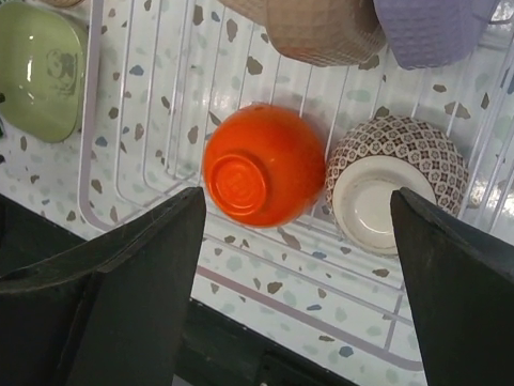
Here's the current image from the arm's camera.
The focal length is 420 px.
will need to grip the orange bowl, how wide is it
0.101 m.
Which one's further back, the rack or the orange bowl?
The rack.
